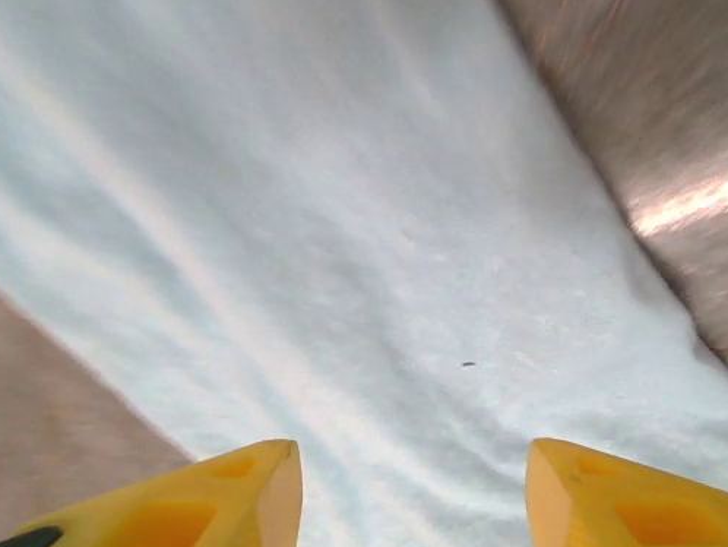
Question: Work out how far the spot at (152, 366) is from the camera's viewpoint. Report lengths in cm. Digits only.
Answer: 23.9

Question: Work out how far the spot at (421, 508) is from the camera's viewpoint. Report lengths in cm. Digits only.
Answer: 22.1

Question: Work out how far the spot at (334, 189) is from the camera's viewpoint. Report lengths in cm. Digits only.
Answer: 15.1

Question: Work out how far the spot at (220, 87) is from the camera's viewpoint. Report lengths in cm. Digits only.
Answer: 14.7

